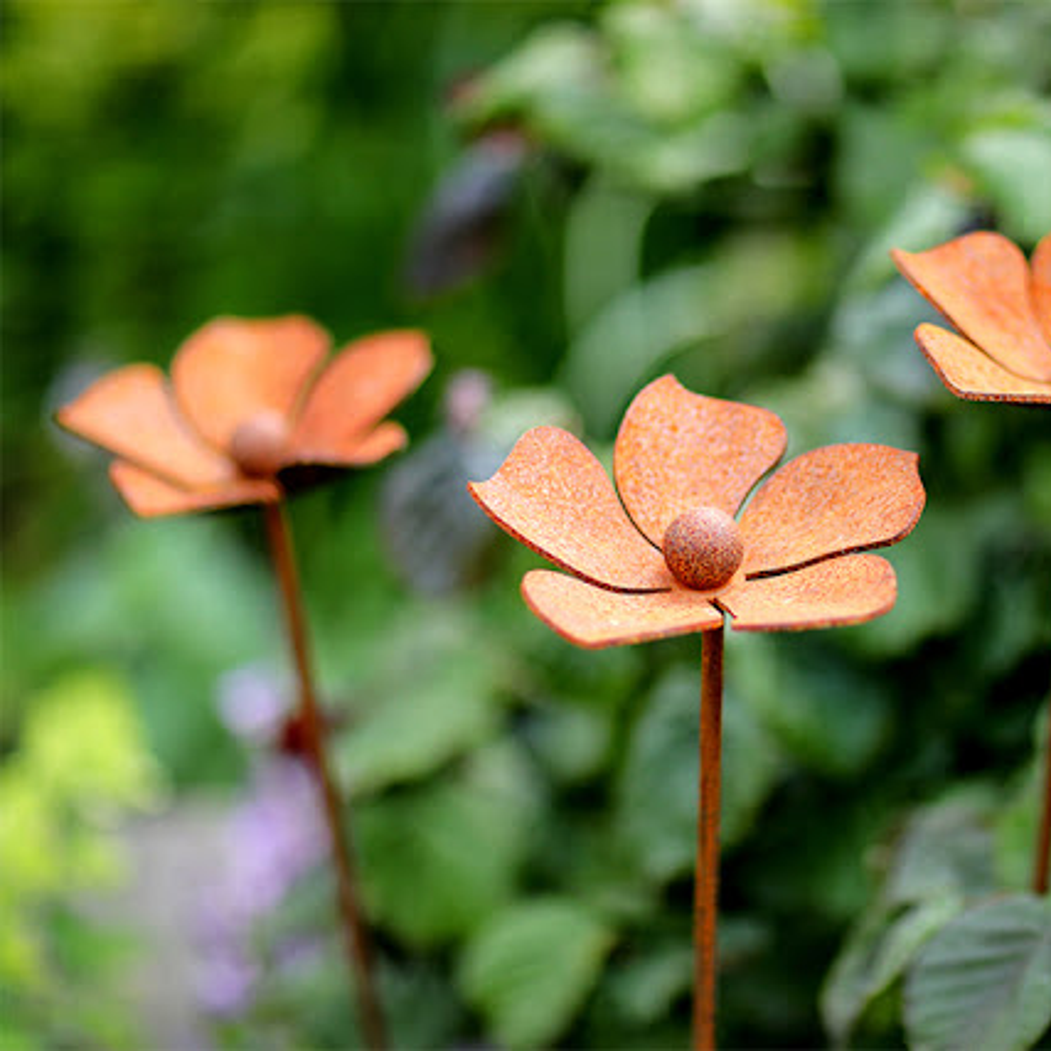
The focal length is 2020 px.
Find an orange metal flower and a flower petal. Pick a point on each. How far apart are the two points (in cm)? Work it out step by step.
Orange metal flower: pixel (702, 525), depth ≈ 60.5 cm
Flower petal: pixel (569, 513), depth ≈ 63.0 cm
Gap in the image plane ≈ 4.3 cm
Depth gap = 63.0 - 60.5 = 2.5 cm
Straight-line distance = √(gap in the image plane² + depth gap²) = √(4.3² + 2.5²) = 5.0 cm
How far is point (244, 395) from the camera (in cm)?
79.0
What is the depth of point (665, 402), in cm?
67.3
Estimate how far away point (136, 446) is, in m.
0.751
